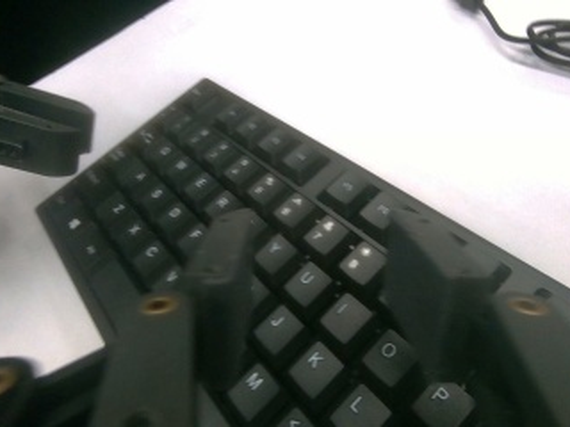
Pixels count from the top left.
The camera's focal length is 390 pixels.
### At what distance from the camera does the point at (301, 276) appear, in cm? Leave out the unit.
14.3

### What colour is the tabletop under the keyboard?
White

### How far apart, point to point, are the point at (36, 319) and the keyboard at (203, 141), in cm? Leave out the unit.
12.1

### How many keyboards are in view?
One keyboard

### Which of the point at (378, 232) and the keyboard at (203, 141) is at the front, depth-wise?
point at (378, 232)

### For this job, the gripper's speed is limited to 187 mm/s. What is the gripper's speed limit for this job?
187 mm/s

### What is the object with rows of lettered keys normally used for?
It is used for typing text and commands into a computer.

